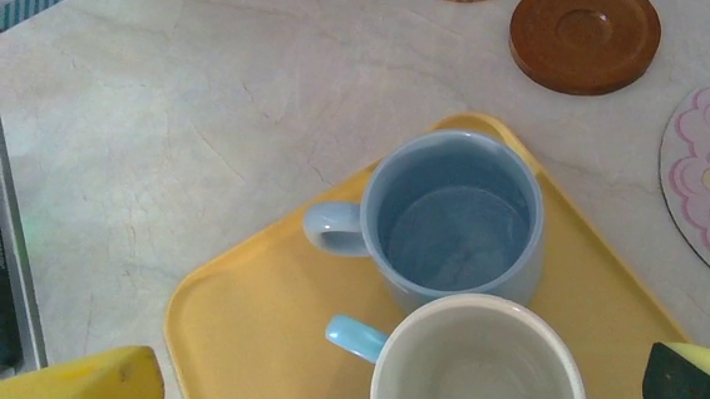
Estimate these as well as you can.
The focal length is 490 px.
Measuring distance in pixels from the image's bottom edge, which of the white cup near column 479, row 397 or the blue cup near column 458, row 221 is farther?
The blue cup
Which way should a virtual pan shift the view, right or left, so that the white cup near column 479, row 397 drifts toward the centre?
Right
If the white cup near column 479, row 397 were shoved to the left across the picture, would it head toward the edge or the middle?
The middle
